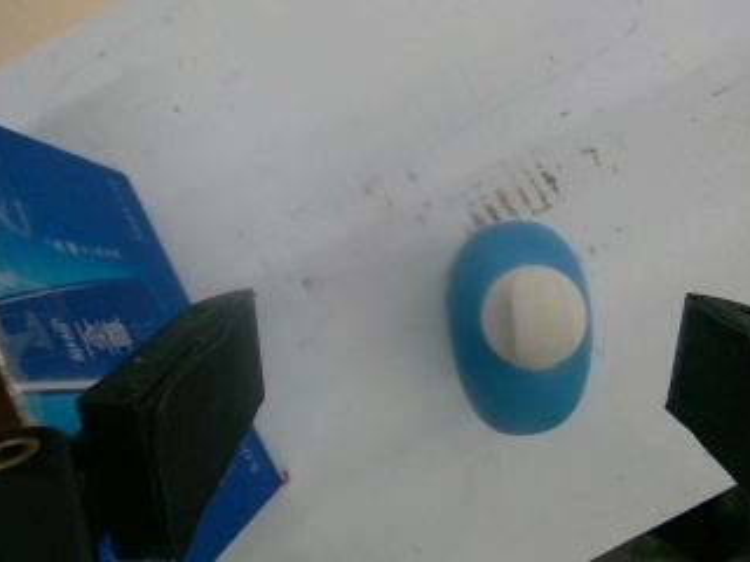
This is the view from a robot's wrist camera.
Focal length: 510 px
Q: If the image centre were the origin and the x-axis pointed right, would the box at (48, 289)'s x value be negative or positive?
A: negative
Q: With the gripper at the image centre, which of its sides is less likely to bump the box at (48, 289), left or right?
A: right
